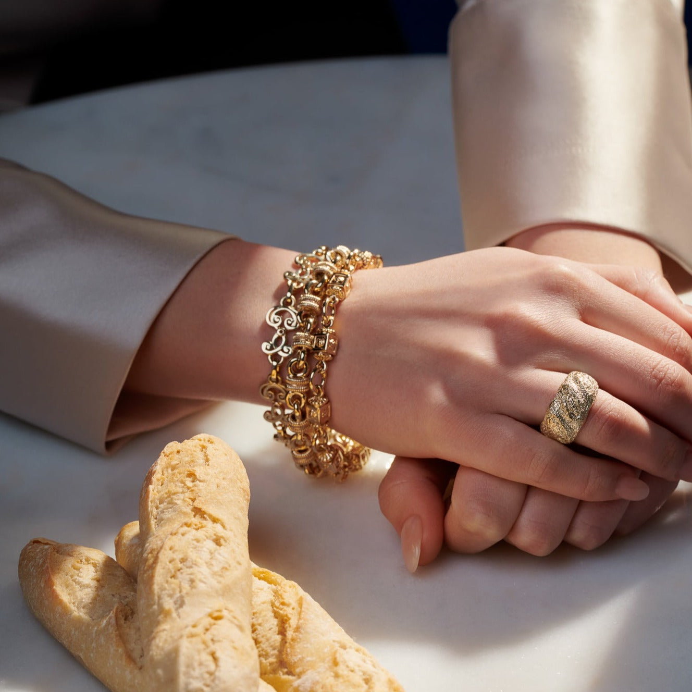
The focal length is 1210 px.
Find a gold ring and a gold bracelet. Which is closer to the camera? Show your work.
Gold ring: pixel (569, 407), depth: about 34.9 cm
Gold bracelet: pixel (311, 361), depth: about 38.7 cm
Compare the depths: 34.9 < 38.7
Answer: gold ring
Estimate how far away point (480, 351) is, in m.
0.366
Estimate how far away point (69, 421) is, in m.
0.408
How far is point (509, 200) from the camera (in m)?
0.449
